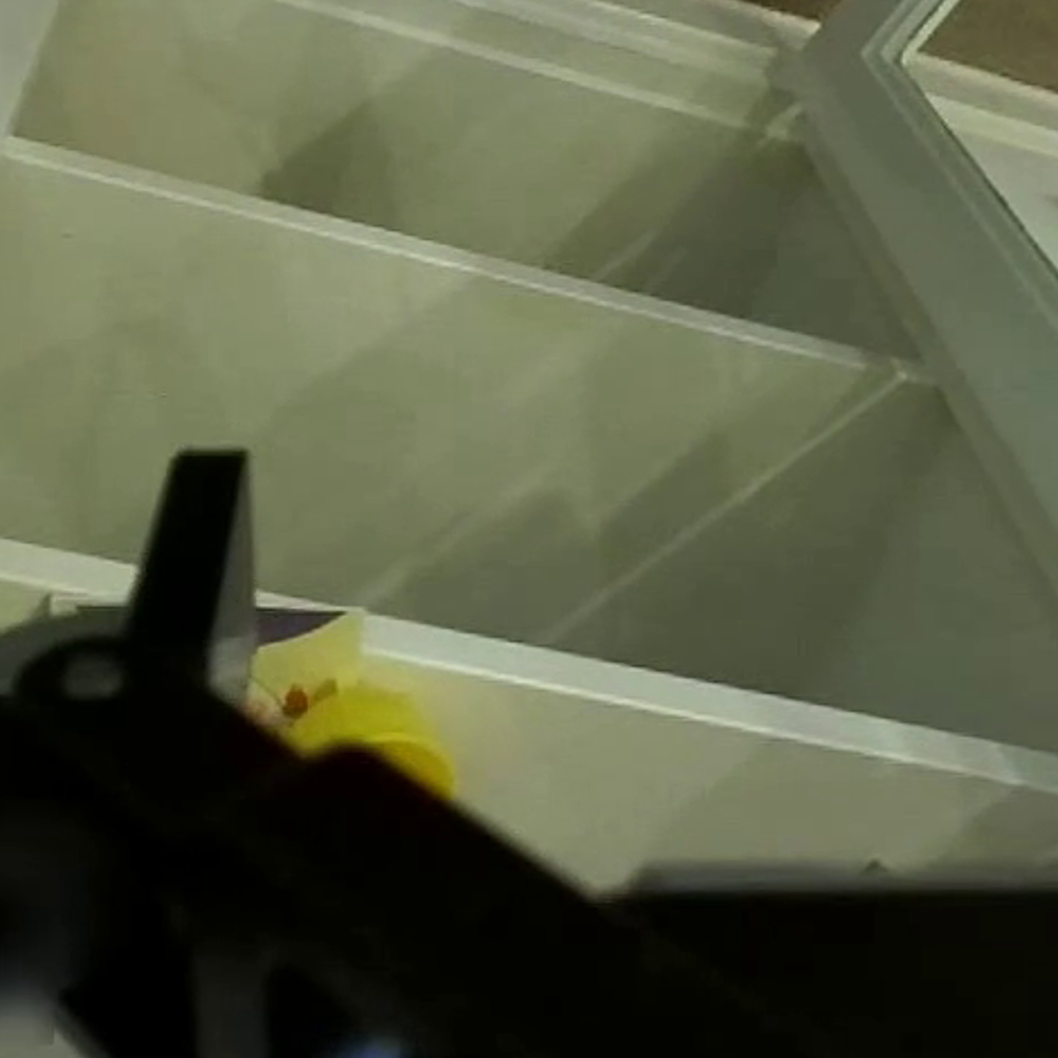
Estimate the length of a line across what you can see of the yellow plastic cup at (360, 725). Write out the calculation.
Real size ≈ 5.3 cm
Edge pixels: (309, 709), (446, 753)
Size in the image = √((446 - 309)² + (753 - 709)²) = 144 px
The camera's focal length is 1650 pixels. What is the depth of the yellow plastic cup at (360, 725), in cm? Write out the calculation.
Depth = focal length × real size / size in the image = 1650 × 5.3 / 144 = 60.7 cm
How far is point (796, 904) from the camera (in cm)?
9.6
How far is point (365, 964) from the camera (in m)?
0.082
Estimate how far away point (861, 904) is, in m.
0.095
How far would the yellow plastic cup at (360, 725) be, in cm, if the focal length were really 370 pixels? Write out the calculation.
Depth = focal length × real size / size in the image = 370 × 5.3 / 144 = 13.6 cm
